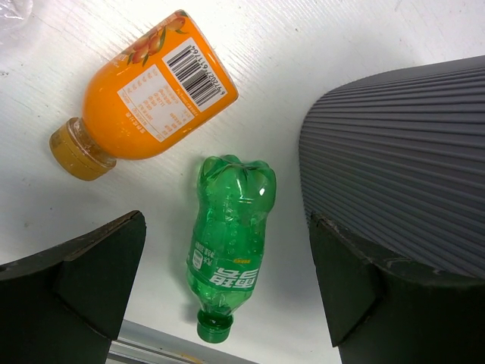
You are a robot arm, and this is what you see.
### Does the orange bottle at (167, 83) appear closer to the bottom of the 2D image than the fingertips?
No.

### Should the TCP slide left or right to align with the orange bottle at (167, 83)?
Left.

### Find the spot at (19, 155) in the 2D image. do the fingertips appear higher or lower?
Lower.

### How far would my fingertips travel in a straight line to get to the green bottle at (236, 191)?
2.5 in.

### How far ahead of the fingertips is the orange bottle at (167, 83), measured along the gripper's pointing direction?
2.5 in.

